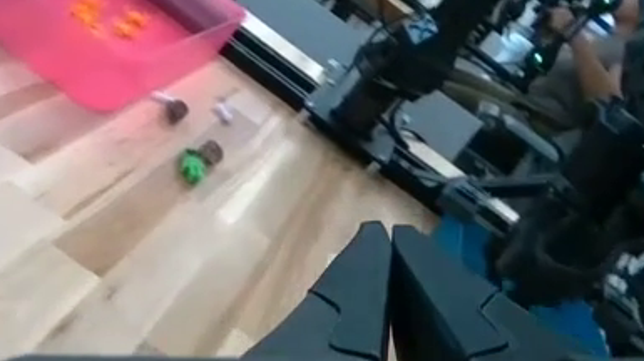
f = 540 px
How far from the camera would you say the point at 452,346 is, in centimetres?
Somewhere near 6.5 cm.
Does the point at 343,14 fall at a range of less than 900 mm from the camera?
No
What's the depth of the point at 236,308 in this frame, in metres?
Roughly 0.397 m from the viewpoint.
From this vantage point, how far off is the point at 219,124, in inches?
Around 22.0 in.
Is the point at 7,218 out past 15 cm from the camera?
Yes
